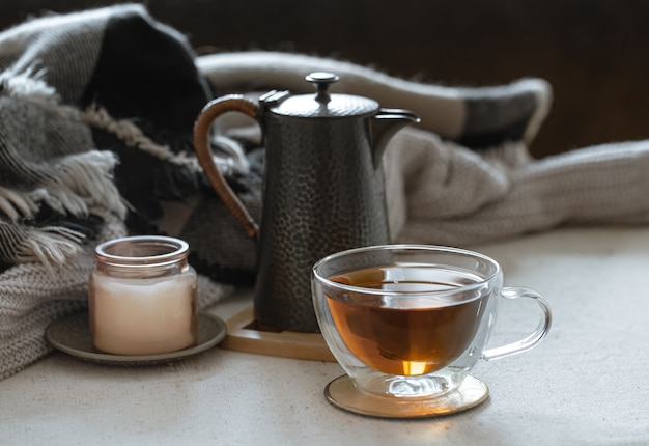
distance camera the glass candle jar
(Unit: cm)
101.8 centimeters

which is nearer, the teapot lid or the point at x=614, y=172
the teapot lid

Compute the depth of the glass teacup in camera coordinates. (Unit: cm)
93.6 centimeters

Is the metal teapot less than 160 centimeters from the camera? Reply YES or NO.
YES

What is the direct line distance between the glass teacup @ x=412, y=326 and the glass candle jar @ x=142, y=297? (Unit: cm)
19.8 centimeters

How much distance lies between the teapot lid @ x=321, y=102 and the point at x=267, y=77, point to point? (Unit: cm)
25.5 centimeters

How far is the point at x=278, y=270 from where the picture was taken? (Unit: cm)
107.3 centimeters

